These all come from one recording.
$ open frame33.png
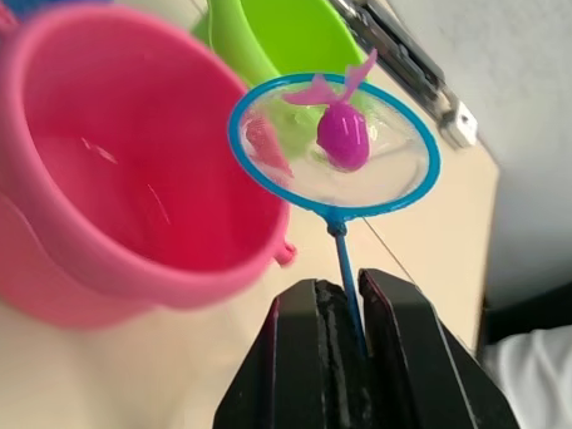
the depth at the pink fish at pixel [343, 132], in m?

0.175 m

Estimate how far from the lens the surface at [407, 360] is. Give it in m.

0.063 m

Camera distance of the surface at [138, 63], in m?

0.205 m

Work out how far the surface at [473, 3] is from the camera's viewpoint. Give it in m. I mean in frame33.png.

0.678 m

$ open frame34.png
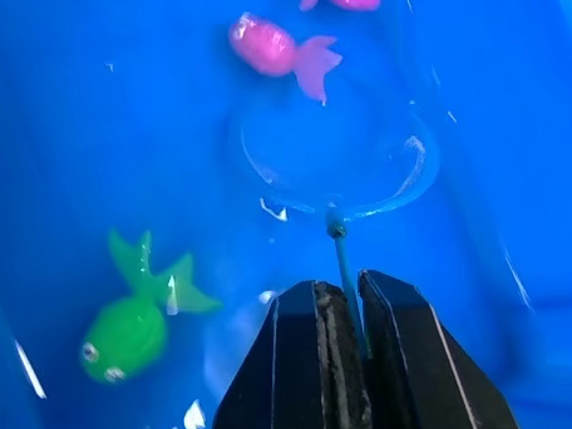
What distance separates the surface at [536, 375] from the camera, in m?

0.172 m

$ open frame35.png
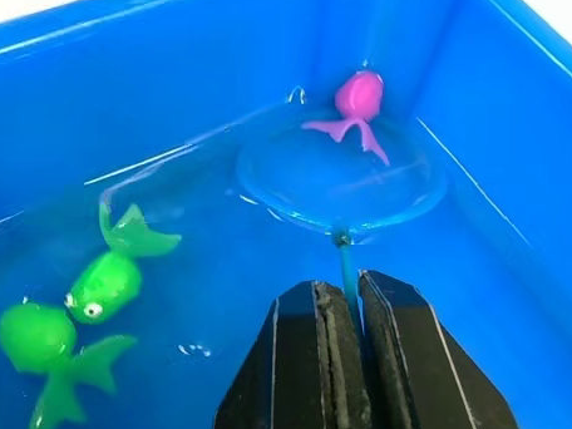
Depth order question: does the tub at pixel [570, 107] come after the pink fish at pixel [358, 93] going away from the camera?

nope

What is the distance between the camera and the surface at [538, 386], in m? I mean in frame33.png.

0.729 m

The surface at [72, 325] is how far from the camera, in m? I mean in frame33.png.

0.216 m

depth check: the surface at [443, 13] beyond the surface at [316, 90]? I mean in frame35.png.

nope

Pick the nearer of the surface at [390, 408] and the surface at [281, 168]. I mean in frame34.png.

the surface at [390, 408]

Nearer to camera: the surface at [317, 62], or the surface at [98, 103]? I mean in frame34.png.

the surface at [98, 103]

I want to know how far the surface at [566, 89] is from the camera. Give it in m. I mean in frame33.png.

0.702 m

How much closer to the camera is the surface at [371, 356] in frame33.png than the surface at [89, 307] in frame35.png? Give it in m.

0.068 m

